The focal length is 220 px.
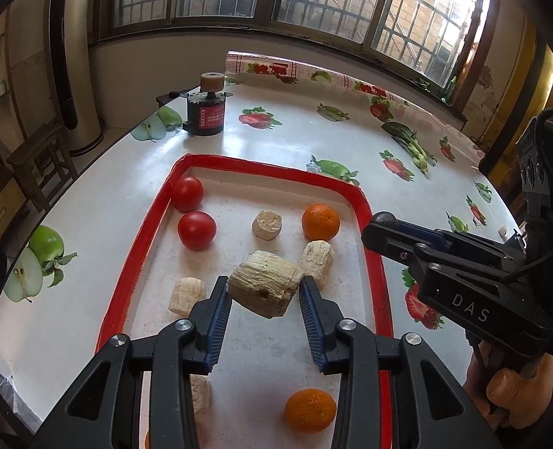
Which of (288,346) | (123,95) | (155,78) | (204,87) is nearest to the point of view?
(288,346)

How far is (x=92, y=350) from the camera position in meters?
0.109

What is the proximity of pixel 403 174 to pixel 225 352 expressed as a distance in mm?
393

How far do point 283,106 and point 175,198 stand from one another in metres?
0.339

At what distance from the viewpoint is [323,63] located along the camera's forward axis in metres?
1.011

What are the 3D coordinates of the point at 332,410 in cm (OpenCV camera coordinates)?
(3.9, 12.0, 10.5)

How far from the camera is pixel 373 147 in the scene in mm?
397

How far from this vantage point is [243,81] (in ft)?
1.547

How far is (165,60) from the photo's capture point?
105.6 cm

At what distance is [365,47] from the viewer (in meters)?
0.935

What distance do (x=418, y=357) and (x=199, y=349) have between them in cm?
7.6

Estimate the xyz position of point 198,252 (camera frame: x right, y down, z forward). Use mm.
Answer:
(-68, 25, 186)

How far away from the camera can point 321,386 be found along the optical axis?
0.137 metres

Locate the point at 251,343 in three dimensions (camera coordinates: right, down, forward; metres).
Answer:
(-0.017, 0.088, 0.150)

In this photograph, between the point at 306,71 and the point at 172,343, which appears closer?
the point at 172,343

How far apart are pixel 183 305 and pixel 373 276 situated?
0.531ft

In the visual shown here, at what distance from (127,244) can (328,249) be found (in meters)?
0.181

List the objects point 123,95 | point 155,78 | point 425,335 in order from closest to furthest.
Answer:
point 425,335 < point 155,78 < point 123,95

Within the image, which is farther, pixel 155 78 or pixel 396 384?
pixel 155 78

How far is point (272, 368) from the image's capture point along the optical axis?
14.1cm

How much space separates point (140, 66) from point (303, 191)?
1.670 m

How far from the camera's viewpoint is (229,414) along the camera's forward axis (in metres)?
0.112

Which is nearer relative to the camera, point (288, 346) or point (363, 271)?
point (288, 346)
